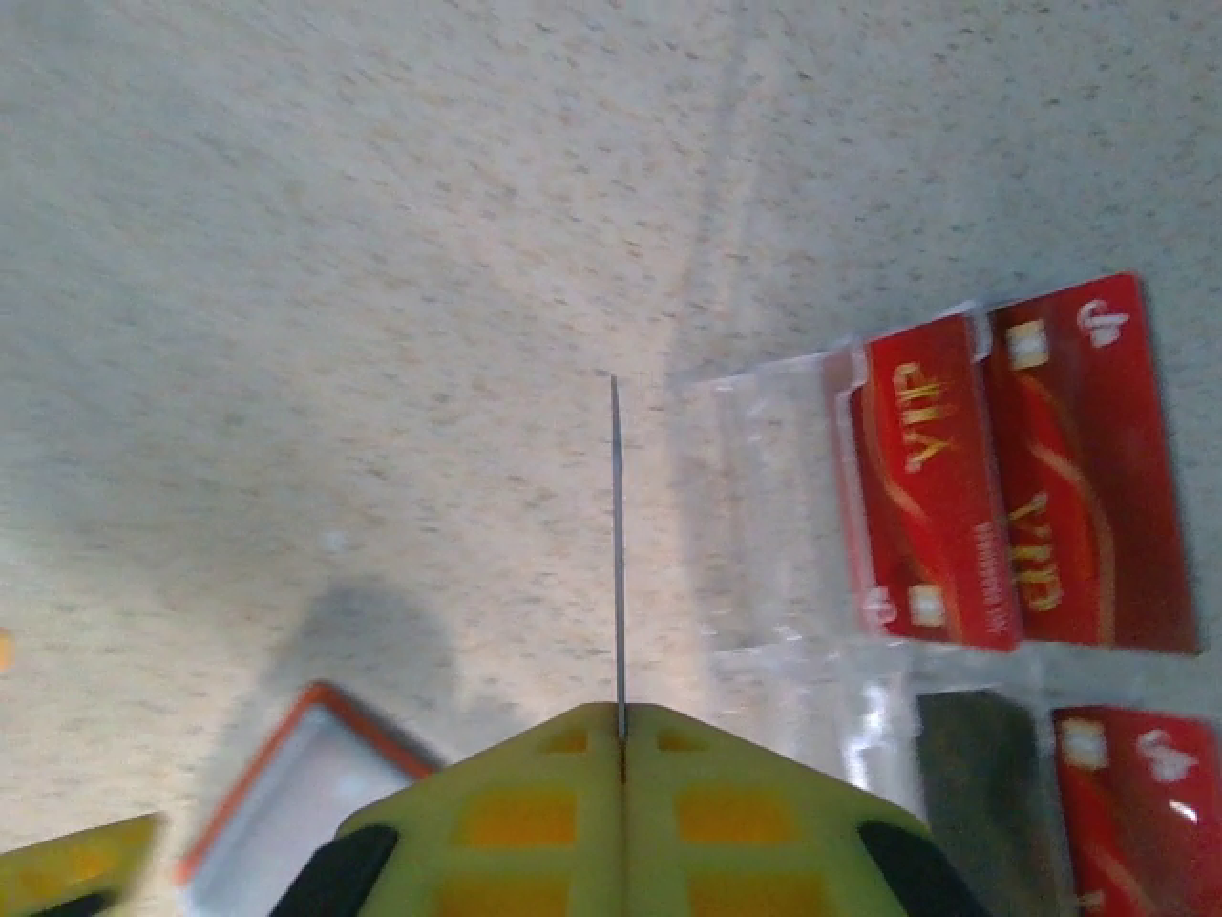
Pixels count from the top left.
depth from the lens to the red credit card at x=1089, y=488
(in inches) 7.0 inches
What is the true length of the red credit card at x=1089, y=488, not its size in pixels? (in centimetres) 8.5 centimetres
